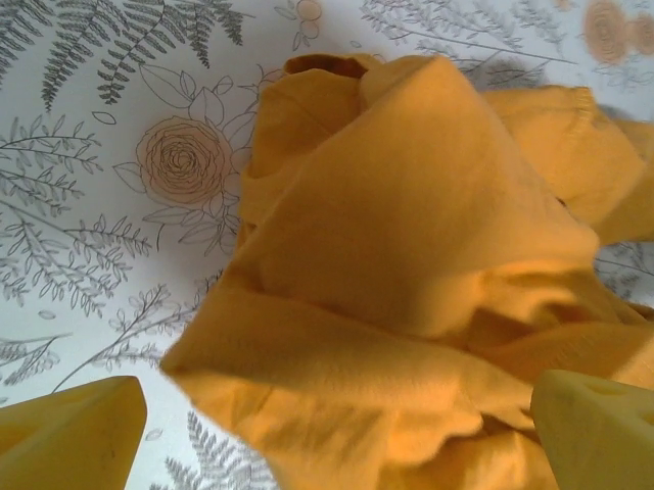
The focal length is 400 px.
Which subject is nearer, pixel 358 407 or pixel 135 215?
pixel 358 407

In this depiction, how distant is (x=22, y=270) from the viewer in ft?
0.512

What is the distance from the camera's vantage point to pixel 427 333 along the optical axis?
119mm

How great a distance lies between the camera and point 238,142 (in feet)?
0.608

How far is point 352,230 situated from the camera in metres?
0.110

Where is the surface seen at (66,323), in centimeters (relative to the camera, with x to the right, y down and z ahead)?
(-10.8, 3.2, 16.1)

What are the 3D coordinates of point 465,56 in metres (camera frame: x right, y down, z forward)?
(0.079, -0.110, 0.230)

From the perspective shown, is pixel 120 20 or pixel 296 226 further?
pixel 120 20

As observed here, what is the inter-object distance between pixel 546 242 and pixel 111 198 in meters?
0.172

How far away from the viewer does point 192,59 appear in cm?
17.9

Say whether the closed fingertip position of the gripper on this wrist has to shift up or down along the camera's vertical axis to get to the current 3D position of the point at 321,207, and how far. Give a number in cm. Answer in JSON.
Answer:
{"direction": "up", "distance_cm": 4.5}

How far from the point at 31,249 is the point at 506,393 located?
0.599 ft

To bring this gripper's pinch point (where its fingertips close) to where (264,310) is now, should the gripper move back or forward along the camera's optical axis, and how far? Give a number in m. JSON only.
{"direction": "forward", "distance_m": 0.018}

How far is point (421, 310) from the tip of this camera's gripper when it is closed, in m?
0.036

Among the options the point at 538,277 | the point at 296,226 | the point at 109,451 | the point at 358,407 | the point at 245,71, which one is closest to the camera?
the point at 109,451

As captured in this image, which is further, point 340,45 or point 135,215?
point 340,45

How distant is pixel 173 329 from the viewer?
174mm

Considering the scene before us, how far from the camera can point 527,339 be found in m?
0.148

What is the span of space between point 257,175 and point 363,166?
70 mm

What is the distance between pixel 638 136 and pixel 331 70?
7.95 inches

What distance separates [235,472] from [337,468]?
0.078 m

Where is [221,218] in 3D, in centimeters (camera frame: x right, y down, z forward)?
(-5.0, -1.2, 18.2)

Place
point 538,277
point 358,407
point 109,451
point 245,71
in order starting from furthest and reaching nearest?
1. point 245,71
2. point 538,277
3. point 358,407
4. point 109,451

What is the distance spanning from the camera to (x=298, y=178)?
10.5cm

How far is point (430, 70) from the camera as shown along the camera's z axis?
0.359 feet

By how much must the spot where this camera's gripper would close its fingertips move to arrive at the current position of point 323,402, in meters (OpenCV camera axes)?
(-0.004, 0.018, 0.038)
